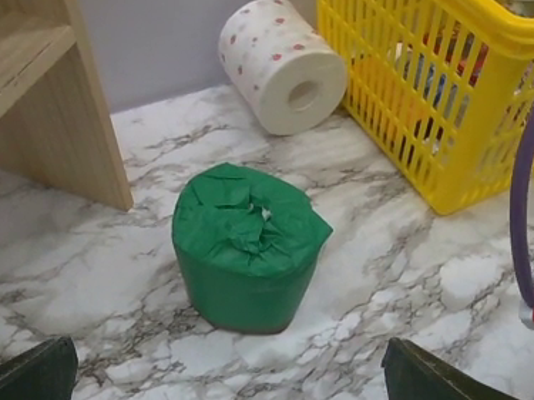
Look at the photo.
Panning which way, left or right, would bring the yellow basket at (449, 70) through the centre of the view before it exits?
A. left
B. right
B

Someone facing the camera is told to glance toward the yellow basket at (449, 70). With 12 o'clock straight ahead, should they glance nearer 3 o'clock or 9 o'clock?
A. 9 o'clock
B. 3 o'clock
A

